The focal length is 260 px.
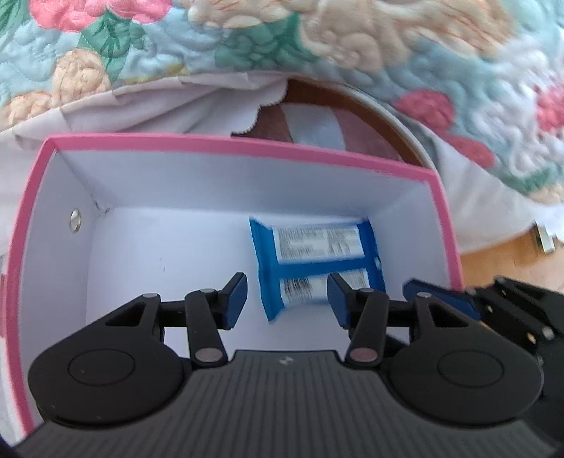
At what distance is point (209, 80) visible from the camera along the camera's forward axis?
16.0cm

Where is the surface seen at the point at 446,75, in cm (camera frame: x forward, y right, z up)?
(11.4, 9.3, 8.2)

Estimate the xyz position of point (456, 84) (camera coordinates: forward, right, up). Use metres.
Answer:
(0.117, 0.102, 0.079)

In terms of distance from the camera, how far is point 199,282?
20.9cm

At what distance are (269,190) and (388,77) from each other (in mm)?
116

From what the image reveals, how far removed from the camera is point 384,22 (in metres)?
0.095

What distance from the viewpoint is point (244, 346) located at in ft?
0.648

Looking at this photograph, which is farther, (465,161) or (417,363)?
(465,161)

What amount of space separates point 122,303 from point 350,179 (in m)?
0.210

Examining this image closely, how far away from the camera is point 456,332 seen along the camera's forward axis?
0.062 meters

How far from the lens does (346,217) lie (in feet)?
0.830

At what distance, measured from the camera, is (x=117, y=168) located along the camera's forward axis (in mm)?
151

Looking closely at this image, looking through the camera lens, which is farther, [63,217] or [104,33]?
[63,217]

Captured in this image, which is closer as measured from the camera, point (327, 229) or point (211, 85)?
point (211, 85)

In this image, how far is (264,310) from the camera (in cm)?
21.3

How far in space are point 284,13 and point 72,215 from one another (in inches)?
7.78

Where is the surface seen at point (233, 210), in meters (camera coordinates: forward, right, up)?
(0.233, -0.045, 0.006)

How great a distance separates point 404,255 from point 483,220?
0.365ft

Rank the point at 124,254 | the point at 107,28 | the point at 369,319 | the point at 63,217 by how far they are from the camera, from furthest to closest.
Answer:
the point at 124,254, the point at 63,217, the point at 107,28, the point at 369,319

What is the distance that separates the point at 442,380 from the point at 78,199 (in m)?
0.237

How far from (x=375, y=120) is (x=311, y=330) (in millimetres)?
182

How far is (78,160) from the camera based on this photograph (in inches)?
5.29

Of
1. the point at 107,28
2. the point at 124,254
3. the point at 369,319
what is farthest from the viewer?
the point at 124,254
